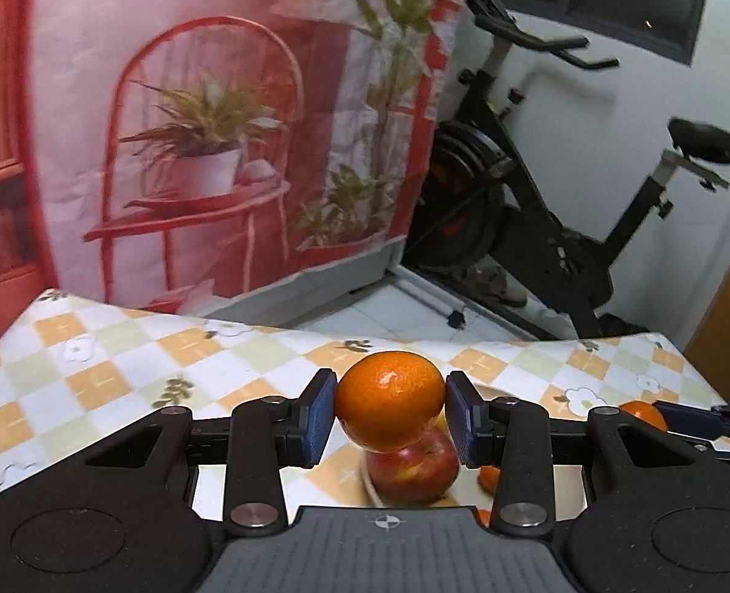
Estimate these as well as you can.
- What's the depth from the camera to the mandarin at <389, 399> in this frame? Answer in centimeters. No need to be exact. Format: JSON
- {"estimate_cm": 13}
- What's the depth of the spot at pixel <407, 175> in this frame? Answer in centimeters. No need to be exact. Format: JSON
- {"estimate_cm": 125}
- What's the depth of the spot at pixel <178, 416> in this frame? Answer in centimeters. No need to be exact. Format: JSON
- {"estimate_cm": 9}
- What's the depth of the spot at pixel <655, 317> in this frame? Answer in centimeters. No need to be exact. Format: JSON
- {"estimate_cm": 130}
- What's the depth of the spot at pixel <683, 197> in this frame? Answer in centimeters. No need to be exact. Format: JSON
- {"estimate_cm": 112}
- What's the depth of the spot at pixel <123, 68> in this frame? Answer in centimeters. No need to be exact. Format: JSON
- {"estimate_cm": 55}
